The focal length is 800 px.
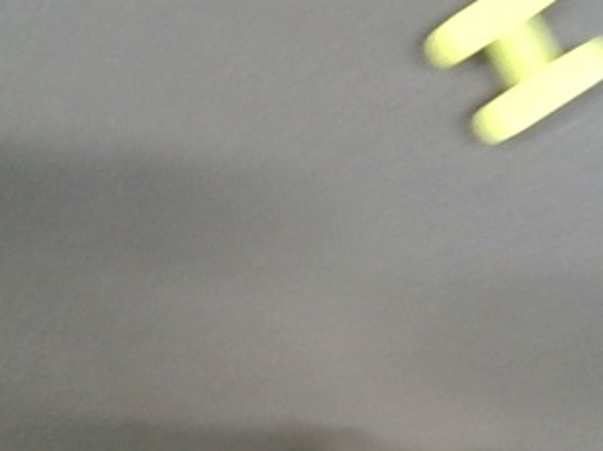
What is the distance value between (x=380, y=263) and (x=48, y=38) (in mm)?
92

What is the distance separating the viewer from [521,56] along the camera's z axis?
0.173 metres

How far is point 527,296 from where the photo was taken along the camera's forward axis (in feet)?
0.610

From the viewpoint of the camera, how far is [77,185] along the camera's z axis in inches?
7.47

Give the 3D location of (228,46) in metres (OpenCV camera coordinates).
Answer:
(-0.016, -0.041, 0.185)

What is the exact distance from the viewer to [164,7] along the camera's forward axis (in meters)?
0.185

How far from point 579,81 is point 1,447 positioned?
15.9cm

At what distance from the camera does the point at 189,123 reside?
187mm

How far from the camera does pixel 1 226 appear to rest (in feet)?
0.629

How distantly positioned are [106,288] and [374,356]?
0.212 feet

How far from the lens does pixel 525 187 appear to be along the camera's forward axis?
184mm

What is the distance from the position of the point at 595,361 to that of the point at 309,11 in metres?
0.106

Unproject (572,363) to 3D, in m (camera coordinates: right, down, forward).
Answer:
(0.065, 0.033, 0.187)

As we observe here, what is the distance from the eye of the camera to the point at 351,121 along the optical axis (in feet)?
0.606

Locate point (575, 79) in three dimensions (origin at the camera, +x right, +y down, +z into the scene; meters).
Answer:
(0.061, -0.032, 0.173)

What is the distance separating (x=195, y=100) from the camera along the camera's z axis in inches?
7.33

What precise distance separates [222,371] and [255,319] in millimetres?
15

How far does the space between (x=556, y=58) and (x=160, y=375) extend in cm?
11.8
